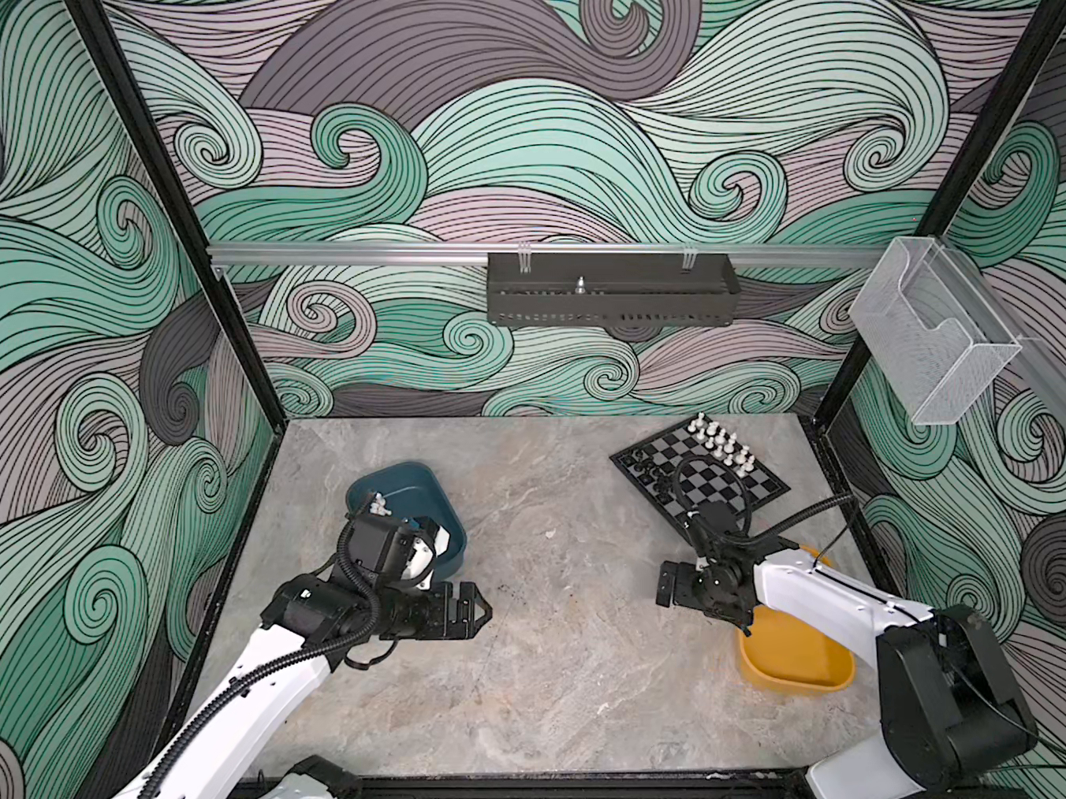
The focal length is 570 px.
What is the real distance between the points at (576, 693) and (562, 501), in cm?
37.2
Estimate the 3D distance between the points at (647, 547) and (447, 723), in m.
0.455
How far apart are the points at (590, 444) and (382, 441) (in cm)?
44.1
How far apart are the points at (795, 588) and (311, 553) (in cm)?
79.6
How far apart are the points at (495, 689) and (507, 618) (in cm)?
11.7
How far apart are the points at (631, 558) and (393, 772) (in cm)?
51.6
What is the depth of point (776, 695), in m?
0.865
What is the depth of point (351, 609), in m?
0.525
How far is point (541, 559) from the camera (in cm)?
102.5
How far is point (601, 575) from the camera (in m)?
1.008
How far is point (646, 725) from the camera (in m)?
0.836
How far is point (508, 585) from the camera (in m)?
0.989
